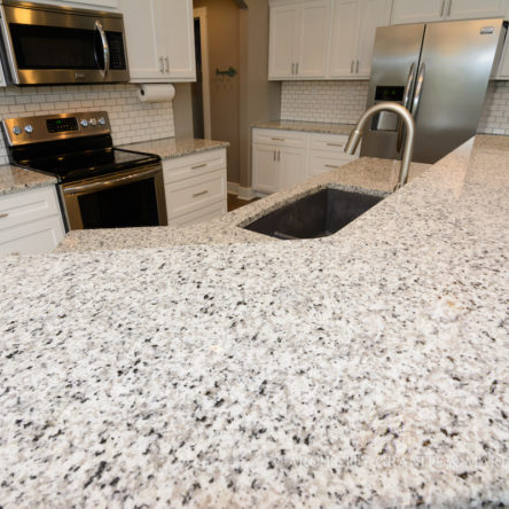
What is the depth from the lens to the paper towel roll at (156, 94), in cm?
302.9
